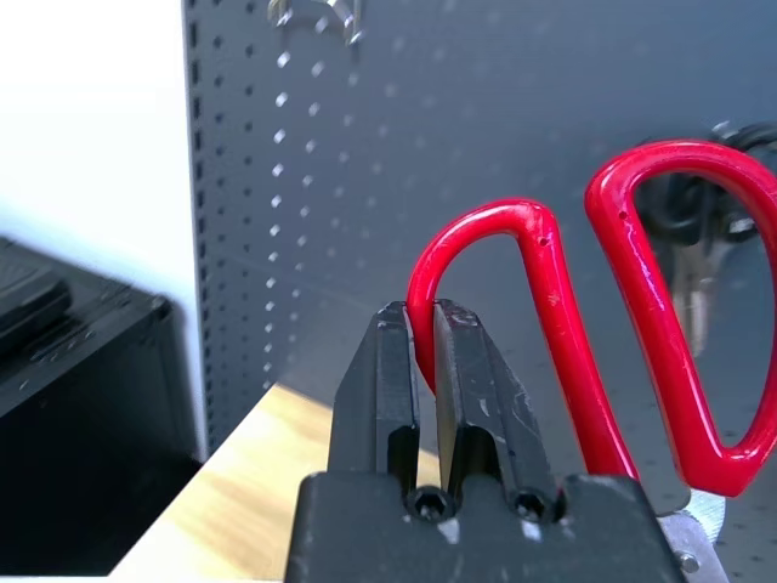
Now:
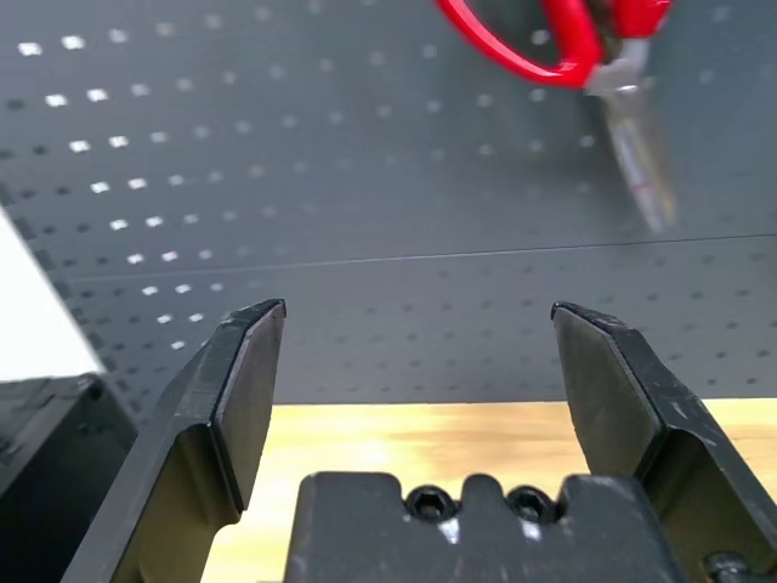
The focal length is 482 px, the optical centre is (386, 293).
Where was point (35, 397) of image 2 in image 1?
[115, 297]
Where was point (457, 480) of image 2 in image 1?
hidden
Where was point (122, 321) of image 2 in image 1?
[241, 297]
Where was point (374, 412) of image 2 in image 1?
hidden
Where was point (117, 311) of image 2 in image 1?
[242, 290]
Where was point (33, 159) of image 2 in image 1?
[245, 172]
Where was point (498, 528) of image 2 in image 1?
on the gripper
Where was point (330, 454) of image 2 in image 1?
hidden
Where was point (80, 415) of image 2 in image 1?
[144, 328]
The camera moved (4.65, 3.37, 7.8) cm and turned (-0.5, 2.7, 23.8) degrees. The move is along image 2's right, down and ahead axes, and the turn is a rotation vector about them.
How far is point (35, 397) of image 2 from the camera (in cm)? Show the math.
Match in image 1: (115, 297)
Lens distortion: small
Corrected for the turn = (115, 297) rotated by (0.5, -2.7, -23.8) degrees = (110, 410)
Parallax in x = 110 − 35 = 75 px
Pixels from centre = 110 − 386 = -276 px
Depth = (focal length × move right − pixels from centre × move ahead) / parallax = (482 × 4.65 − (-276) × 7.8) / 75 = (2241.3 − (-2152.8)) / 75 = 4394.1 / 75 = 58.6 cm
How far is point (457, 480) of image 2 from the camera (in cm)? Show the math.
Match in image 1: hidden, so can't triangulate
Depth by eye ≈ 29.2 cm
